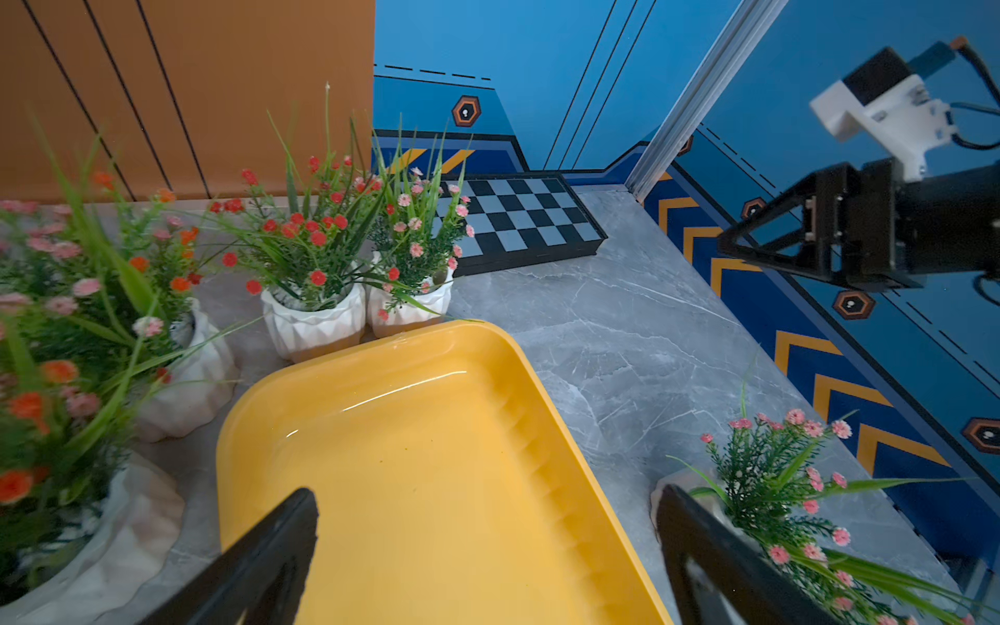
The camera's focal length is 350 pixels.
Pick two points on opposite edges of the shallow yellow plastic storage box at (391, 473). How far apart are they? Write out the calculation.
True span ≈ 27.1 cm
Endpoints: (217, 473), (591, 473)
Span in the image = 591 − 217 = 374 px
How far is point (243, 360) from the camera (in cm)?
33.3
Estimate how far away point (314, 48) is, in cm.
37.9
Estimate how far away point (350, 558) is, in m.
0.273
